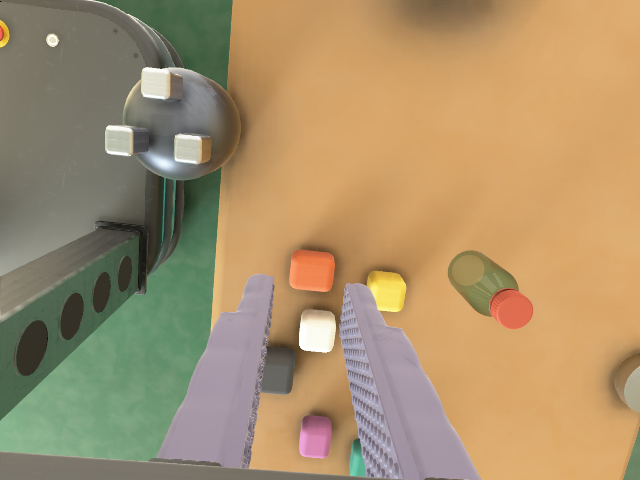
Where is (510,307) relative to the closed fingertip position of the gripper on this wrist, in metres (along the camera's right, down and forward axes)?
(0.127, 0.014, 0.089)

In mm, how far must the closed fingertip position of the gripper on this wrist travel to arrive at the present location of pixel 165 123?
155

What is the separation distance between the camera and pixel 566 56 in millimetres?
345

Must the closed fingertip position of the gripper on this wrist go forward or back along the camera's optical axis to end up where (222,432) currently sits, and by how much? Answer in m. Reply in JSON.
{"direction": "back", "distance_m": 0.110}

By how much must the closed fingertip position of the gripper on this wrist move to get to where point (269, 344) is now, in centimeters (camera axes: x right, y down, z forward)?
(-3.7, 6.0, 18.8)

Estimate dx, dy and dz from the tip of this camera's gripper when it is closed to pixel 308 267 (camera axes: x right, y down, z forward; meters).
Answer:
(-0.003, -0.008, 0.146)

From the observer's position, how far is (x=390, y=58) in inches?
13.50

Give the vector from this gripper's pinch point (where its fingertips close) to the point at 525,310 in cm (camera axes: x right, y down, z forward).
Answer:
(13.7, 1.6, 8.9)

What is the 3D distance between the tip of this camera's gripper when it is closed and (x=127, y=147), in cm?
13.9

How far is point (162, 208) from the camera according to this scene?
92.9 cm

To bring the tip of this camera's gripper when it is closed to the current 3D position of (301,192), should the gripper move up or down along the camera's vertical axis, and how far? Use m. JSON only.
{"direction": "up", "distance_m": 0.066}

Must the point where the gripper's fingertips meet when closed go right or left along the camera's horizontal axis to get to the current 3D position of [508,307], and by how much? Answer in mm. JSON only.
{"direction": "right", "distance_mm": 125}

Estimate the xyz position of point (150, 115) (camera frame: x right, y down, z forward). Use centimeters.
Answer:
(-10.4, -7.6, 28.3)

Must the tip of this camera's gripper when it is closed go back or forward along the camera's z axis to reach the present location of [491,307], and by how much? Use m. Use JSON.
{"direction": "forward", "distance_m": 0.098}

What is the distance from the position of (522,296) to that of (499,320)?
21 millimetres

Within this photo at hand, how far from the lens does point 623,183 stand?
369mm

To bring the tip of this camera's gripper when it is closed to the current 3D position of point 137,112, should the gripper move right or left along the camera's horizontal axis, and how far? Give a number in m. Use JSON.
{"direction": "left", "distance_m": 0.106}

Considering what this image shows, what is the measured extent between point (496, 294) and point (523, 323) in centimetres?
2.4

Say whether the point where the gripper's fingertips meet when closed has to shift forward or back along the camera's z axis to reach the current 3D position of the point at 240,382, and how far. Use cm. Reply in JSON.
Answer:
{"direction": "back", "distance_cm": 9.1}

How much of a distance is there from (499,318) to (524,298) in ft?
0.065
